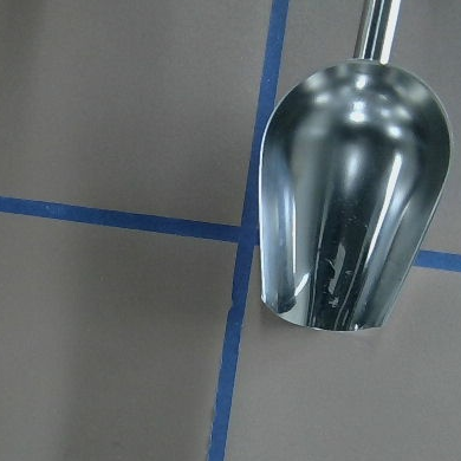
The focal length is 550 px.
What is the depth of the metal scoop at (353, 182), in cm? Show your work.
Actual size ≈ 16.0 cm
Edges: (348, 330), (359, 29)
Size in the image = √((359 - 348)² + (330 - 29)²) = 301 px
Distance = focal length × actual size / size in the image = 550 × 16.0 / 301 = 29.2 cm
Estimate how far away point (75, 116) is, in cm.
34.3
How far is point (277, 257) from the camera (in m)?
0.306
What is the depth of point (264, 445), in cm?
32.9
